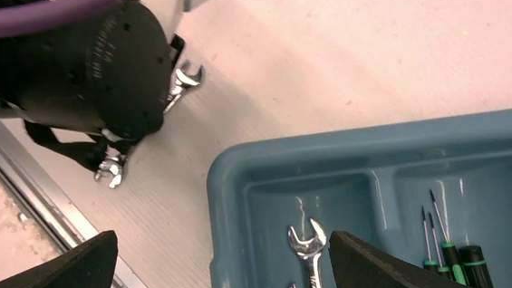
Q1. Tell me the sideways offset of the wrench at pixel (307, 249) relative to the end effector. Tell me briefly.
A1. 7.6 centimeters to the right, roughly.

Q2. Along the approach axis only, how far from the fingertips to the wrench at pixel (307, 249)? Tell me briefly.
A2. 8.8 centimeters along the approach axis.

